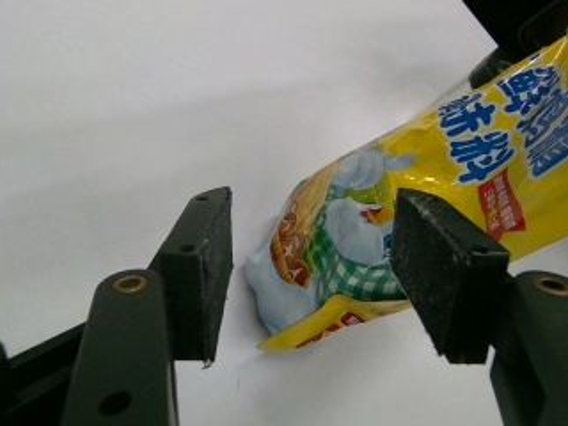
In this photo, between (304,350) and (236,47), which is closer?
(304,350)

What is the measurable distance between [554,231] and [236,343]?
14.1 cm

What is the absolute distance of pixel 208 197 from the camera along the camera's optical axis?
0.338 feet

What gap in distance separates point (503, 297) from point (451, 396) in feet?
0.68

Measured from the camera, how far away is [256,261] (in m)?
0.19

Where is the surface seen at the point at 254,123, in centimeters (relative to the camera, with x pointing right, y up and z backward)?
(-2.0, 6.1, -26.2)

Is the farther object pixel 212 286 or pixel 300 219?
pixel 300 219

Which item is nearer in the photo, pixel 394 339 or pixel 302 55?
pixel 394 339

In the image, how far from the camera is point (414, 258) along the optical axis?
9.4 cm

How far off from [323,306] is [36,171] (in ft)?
0.48

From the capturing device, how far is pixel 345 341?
0.22 meters

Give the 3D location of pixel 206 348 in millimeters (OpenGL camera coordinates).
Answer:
(-16, -28, -80)

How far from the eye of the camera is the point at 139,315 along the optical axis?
0.205 feet

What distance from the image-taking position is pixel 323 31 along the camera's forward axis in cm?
35.7

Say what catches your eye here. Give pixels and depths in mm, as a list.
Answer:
- pouch (448, 167): 152 mm

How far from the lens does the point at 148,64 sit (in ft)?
0.79

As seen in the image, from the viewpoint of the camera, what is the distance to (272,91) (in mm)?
285

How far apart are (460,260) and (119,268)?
0.500ft
